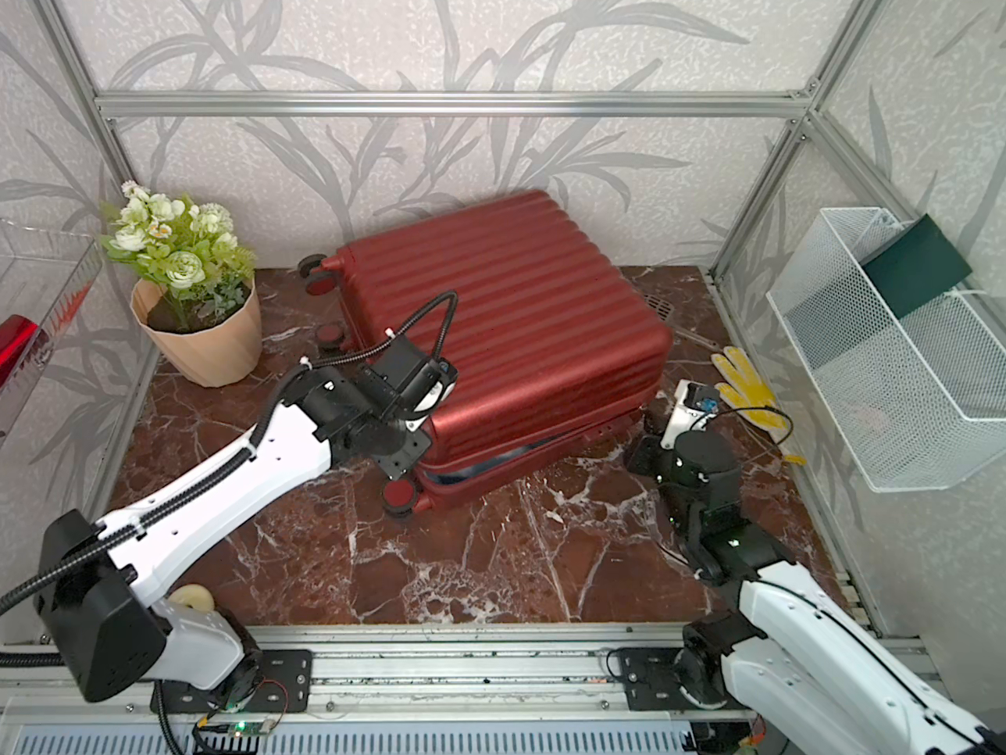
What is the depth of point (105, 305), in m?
1.037
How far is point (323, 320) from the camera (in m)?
1.134
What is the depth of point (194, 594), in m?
0.798
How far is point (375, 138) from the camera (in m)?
1.039
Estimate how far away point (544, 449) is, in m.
0.833
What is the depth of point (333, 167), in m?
1.082
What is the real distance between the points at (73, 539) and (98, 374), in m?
0.675
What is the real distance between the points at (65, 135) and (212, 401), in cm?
49.4
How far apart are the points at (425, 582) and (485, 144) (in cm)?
74.3
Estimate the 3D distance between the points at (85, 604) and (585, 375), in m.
0.609
